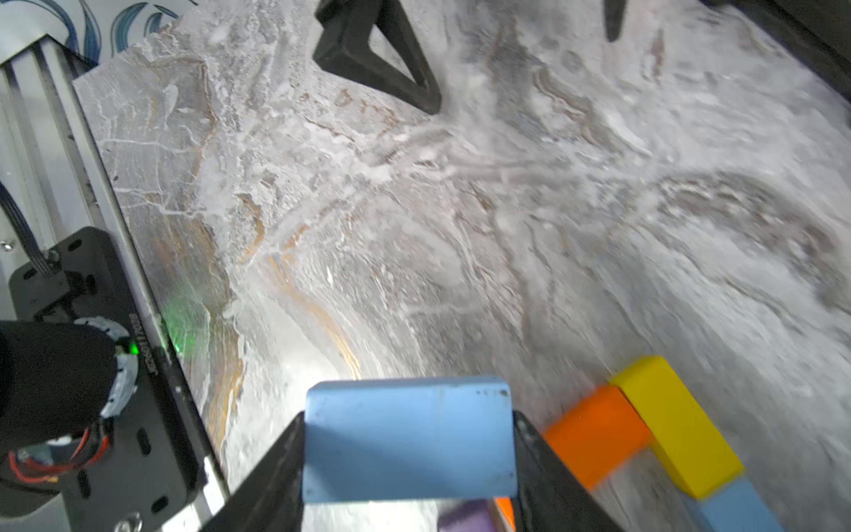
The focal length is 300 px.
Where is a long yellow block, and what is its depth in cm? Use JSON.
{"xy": [698, 459], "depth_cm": 15.8}
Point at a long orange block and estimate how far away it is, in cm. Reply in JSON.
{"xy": [601, 433], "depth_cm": 16.4}
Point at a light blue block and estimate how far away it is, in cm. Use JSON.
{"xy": [400, 438], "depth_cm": 8.5}
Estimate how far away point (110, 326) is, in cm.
19.3
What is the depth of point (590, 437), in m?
0.164
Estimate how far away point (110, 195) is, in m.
0.240
